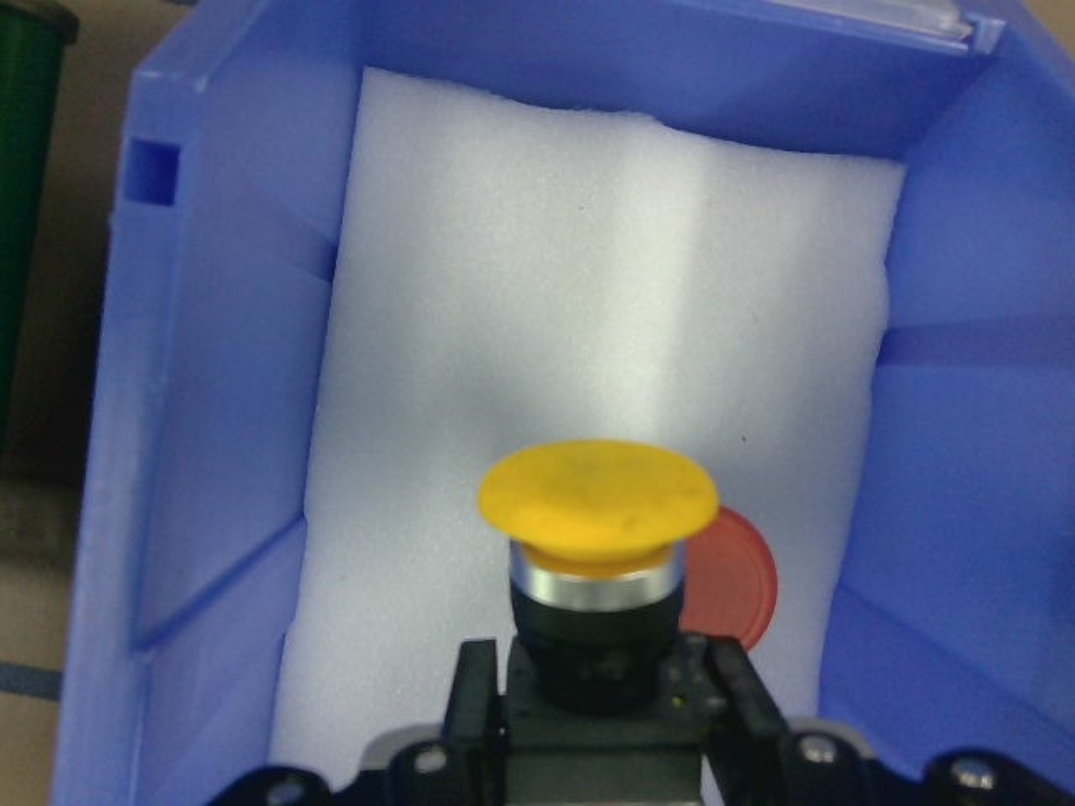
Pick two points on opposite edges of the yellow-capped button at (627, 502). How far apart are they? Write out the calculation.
True size ≈ 4.3 cm
Edges: (479, 502), (718, 502)
Size in the image = 718 − 479 = 239 px
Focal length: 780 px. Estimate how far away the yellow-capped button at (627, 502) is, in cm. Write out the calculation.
Depth = focal length × true size ÷ size in the image = 780 × 4.3 ÷ 239 = 14.0 cm
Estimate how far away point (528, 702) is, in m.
0.133
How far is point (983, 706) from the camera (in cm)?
18.5
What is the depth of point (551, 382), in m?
0.241
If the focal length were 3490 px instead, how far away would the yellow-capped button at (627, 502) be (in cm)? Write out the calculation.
Depth = focal length × true size ÷ size in the image = 3490 × 4.3 ÷ 239 = 62.8 cm
